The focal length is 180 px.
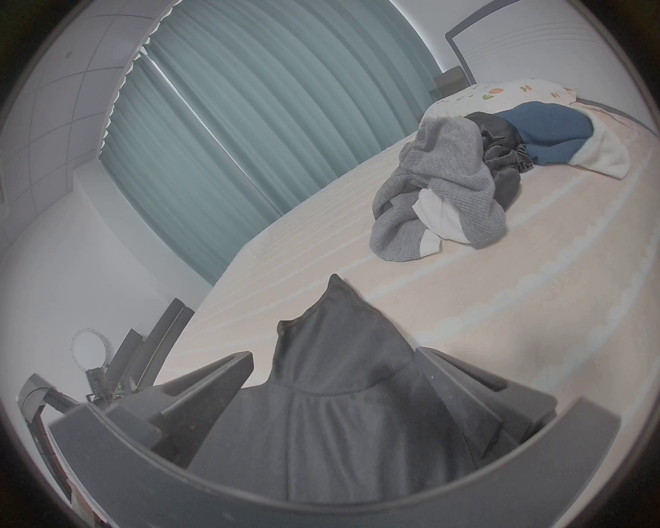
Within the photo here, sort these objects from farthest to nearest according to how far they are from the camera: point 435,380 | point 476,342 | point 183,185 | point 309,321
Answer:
point 183,185 > point 309,321 > point 476,342 > point 435,380

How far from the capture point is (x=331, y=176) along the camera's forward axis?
4.295 ft

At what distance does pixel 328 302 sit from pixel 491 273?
20.0 cm

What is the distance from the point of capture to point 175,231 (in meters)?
1.674

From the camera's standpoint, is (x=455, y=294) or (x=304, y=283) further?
(x=304, y=283)

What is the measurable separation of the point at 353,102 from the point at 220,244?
73.29 inches

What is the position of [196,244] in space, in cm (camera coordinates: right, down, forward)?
(-160.8, -23.1, 182.0)

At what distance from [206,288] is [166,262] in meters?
0.645

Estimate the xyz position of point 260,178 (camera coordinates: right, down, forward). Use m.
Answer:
(-0.589, -0.717, 1.352)

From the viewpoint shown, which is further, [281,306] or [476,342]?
[281,306]

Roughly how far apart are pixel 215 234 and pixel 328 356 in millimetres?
2038

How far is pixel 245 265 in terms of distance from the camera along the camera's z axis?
2.704 feet

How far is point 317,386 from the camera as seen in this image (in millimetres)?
163

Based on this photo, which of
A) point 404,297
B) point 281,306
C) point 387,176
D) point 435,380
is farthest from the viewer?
point 387,176

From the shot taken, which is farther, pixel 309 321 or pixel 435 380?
pixel 309 321

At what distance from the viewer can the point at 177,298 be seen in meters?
1.758

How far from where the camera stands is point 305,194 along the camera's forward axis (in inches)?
55.58

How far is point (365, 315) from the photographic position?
189 millimetres

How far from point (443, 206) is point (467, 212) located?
0.045 metres

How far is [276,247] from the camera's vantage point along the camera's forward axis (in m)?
0.677

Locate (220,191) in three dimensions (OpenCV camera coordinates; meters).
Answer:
(-1.020, -0.675, 1.427)

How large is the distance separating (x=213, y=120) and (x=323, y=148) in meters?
0.954

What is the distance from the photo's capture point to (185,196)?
1.434 metres
